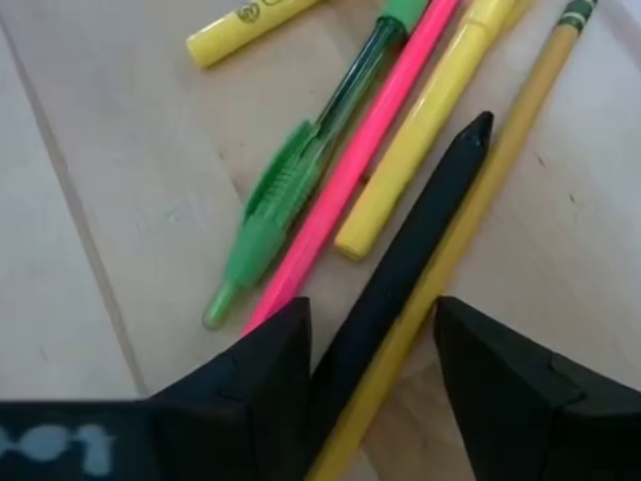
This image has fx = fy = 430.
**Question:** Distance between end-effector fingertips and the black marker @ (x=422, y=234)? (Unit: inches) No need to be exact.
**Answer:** 1 inch

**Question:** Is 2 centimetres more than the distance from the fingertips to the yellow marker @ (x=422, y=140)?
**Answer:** Nope

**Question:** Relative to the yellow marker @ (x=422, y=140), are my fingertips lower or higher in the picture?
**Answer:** Lower

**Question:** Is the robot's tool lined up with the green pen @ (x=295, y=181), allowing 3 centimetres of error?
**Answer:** Nope

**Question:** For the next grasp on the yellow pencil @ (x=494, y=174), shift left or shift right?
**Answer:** Right

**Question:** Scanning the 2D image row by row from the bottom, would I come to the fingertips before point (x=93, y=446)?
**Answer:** Nope

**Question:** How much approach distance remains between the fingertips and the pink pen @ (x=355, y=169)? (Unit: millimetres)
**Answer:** 6 millimetres

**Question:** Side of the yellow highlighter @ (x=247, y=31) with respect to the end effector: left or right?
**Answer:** Left

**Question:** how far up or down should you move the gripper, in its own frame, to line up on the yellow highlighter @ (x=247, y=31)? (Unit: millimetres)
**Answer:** 69 millimetres up

